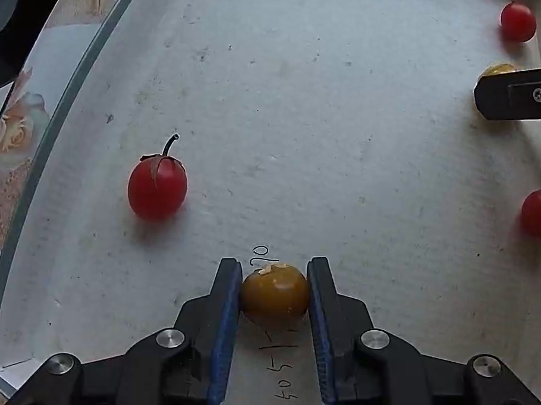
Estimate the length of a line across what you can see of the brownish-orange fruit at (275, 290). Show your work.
Real size ≈ 1.9 cm
Endpoints: (275, 262), (275, 321)
Size in pixels = 321 - 262 = 59 px
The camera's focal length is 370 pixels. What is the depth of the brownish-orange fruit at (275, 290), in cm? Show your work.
Distance from the camera = focal length · real size / size in pixels = 370 · 1.9 / 59 = 11.9 cm
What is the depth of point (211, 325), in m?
0.09
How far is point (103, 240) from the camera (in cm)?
13.5
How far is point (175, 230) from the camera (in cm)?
13.6
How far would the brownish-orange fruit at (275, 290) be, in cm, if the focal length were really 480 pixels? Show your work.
Distance from the camera = focal length · real size / size in pixels = 480 · 1.9 / 59 = 15.5 cm
